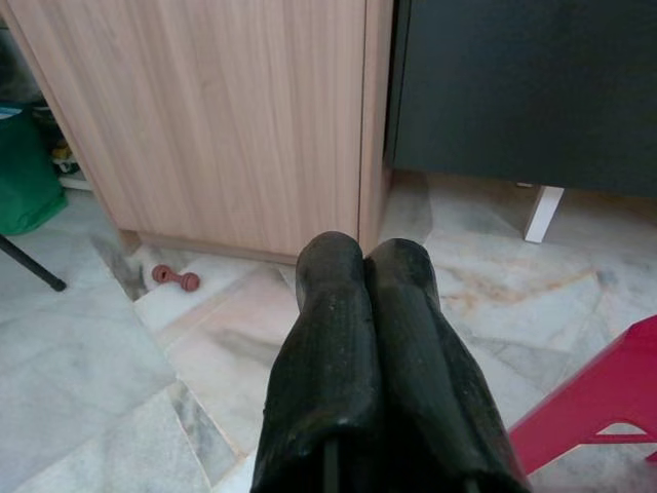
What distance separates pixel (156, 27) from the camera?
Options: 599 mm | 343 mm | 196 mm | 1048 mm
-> 599 mm
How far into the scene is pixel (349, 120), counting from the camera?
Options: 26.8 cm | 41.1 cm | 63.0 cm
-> 63.0 cm
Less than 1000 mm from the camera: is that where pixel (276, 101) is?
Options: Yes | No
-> Yes
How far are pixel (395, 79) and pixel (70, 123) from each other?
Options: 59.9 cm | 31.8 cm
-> 59.9 cm
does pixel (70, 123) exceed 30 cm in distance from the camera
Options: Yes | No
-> Yes
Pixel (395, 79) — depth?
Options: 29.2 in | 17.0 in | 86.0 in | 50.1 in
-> 29.2 in
